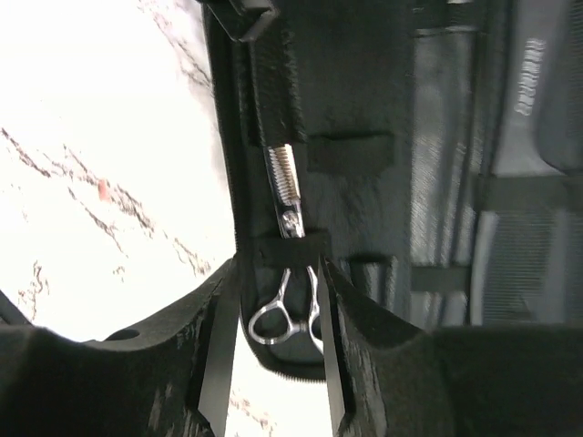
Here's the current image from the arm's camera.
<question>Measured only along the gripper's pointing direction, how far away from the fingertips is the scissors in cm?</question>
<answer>5.4 centimeters</answer>
